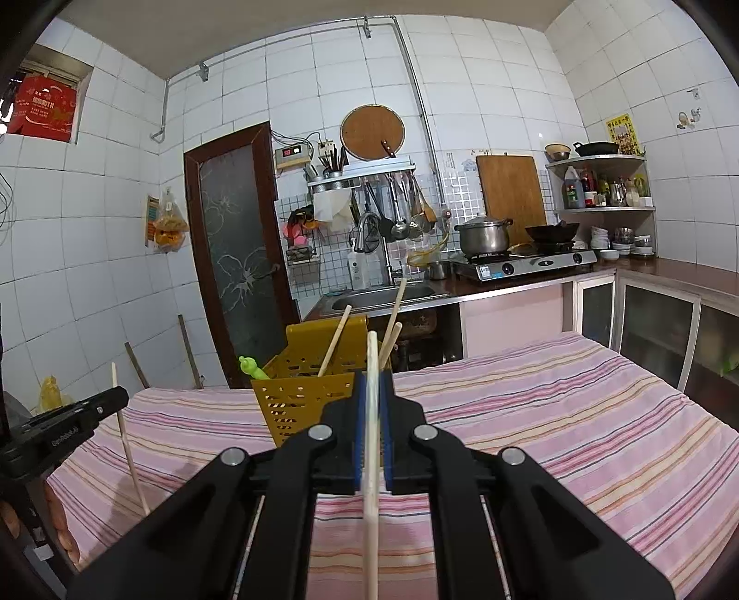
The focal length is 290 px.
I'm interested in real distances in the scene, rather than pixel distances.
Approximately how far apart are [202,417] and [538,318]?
4.258 feet

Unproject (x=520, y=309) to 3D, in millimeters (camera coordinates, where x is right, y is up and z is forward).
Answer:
(651, -27, 1121)

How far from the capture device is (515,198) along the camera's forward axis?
1.502 metres

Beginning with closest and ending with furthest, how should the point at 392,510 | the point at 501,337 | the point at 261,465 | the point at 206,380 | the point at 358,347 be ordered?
the point at 261,465, the point at 392,510, the point at 358,347, the point at 501,337, the point at 206,380

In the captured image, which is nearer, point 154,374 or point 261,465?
point 261,465

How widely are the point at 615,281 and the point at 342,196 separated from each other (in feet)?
4.927

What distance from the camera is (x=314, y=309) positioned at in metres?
1.275

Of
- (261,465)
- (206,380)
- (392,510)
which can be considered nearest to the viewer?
(261,465)

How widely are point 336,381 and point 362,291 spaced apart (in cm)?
123.5

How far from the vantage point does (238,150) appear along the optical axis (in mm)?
1473

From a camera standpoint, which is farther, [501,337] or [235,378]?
[235,378]

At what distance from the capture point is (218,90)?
4.427 ft

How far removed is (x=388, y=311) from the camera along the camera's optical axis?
1.058 m

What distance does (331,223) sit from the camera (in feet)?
4.657

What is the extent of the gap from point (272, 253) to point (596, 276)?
1.762 metres

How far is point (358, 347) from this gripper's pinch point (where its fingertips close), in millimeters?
219

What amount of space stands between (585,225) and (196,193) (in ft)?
8.595

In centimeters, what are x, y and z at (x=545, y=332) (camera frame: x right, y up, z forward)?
(82.7, -13.5, 116.5)

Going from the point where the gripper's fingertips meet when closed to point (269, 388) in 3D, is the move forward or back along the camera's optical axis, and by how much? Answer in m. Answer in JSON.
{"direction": "forward", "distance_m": 0.159}

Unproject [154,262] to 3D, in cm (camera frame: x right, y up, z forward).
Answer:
(-140.4, 26.4, 144.4)

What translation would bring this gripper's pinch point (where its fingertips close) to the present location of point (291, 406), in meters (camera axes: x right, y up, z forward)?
(-0.088, -0.077, 0.161)

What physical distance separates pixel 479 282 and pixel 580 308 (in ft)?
1.753

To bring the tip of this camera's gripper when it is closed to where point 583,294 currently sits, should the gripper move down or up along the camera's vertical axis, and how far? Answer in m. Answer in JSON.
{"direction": "up", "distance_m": 0.080}

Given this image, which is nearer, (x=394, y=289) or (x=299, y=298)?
(x=394, y=289)

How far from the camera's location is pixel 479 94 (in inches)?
54.61

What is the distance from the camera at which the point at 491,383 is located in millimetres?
406

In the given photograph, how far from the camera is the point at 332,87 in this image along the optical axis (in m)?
1.384
